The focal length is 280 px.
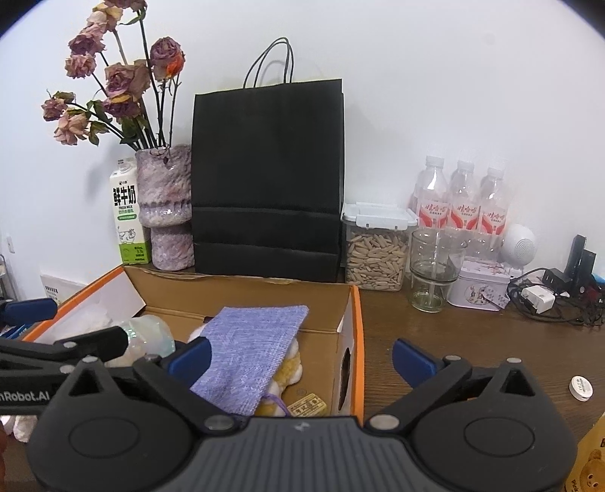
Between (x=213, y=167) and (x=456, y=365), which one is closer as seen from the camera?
(x=456, y=365)

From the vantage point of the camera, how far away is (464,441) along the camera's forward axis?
0.145 feet

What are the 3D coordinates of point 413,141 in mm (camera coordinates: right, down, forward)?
(197, -236, 439)

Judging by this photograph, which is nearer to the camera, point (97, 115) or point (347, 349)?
point (347, 349)

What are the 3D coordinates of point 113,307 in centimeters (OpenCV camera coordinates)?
(-25.7, 4.6, 31.6)

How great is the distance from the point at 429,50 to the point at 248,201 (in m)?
0.441

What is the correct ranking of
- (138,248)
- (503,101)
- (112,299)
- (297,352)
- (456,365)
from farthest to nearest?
(138,248)
(503,101)
(112,299)
(297,352)
(456,365)

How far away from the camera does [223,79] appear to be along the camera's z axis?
44.7 centimetres

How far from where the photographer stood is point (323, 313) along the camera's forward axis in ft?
1.095

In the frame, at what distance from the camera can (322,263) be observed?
0.439 meters

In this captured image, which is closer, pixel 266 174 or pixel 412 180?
pixel 266 174

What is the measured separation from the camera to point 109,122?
0.399 metres

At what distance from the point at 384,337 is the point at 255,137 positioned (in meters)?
0.340

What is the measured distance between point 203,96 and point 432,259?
453 mm

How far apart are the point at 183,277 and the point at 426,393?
0.336 meters

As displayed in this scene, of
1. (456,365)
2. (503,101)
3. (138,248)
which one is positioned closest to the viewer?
(456,365)

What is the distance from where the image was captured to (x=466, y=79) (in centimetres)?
36.1

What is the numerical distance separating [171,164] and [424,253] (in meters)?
0.447

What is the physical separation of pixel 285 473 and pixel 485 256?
1.710 feet

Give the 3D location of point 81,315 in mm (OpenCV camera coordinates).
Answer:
(-222, 42, 214)

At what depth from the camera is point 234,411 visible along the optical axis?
16.7 centimetres

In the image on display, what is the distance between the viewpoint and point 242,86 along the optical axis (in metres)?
0.449

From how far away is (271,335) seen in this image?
235 mm
